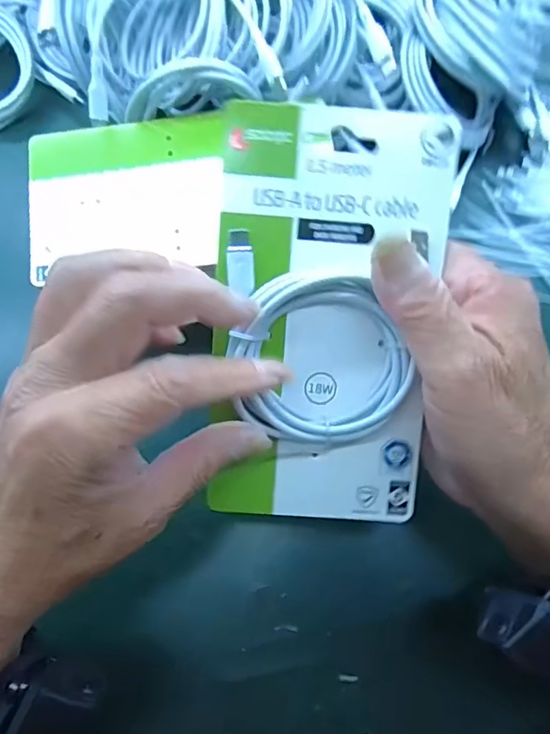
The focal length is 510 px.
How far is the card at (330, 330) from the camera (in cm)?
22.6
